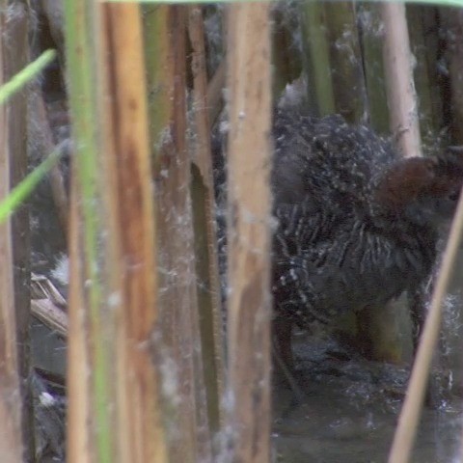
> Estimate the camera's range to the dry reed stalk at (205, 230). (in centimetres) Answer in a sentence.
Along the camera's viewing axis, the dry reed stalk at (205, 230) is 70.2 cm out.
